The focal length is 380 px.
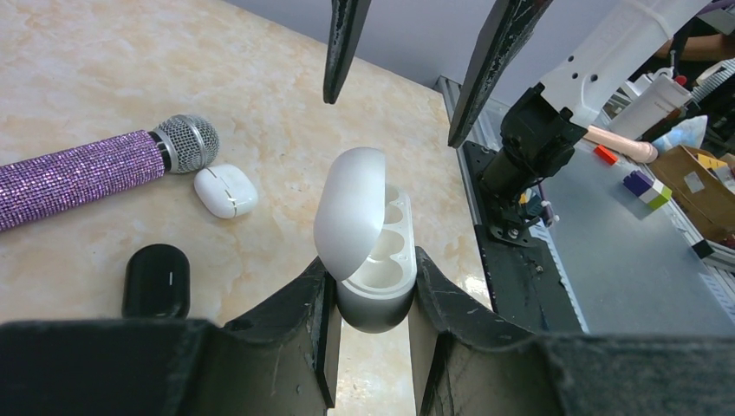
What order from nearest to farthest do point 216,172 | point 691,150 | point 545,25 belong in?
point 216,172
point 545,25
point 691,150

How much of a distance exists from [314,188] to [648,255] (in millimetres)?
568

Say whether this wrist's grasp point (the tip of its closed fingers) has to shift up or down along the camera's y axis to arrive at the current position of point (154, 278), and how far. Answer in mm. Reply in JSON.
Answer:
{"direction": "down", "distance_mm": 28}

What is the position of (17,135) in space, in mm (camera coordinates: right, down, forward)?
(-288, -59, 300)

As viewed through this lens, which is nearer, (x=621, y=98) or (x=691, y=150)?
(x=621, y=98)

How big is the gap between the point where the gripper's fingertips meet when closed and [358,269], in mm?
43

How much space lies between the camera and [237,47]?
1.703ft

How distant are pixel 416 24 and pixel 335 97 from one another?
1.981 feet

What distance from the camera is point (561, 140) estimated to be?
42.8 centimetres

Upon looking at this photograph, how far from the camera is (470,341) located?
0.068m

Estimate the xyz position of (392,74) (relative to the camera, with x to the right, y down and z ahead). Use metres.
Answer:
(0.033, -0.236, 0.665)

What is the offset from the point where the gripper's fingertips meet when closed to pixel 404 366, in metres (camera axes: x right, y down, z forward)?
(0.025, 0.111, 0.160)

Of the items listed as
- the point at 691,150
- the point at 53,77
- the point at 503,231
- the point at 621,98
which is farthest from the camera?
the point at 691,150

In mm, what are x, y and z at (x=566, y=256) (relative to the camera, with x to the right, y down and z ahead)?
(263, 67, 508)

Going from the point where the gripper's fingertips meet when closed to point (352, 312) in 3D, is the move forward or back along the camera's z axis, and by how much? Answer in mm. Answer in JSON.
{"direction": "back", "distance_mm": 44}

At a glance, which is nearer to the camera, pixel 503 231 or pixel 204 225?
pixel 204 225

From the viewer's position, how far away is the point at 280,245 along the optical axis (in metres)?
0.336

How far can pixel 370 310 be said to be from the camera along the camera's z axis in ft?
0.339

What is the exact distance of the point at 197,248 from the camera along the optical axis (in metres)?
0.300

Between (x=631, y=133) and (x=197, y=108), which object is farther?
(x=631, y=133)

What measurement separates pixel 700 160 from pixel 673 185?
23.2 cm

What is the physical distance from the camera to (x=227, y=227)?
32.5 centimetres

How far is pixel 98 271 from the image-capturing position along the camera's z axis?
259 mm

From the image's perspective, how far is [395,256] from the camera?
0.113 meters

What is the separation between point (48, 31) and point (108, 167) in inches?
9.52

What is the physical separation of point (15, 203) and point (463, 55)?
2.282 ft

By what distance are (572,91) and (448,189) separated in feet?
0.601
